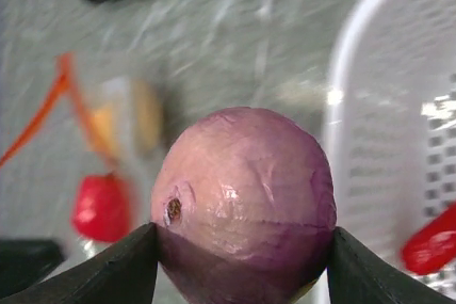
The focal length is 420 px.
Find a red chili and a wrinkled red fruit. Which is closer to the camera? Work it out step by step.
Red chili: pixel (443, 239), depth ~ 25.3 cm
Wrinkled red fruit: pixel (102, 211), depth ~ 41.4 cm
Compare the depths: 25.3 < 41.4
Answer: red chili
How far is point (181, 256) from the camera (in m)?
0.130
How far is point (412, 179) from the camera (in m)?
0.287
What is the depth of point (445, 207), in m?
0.279
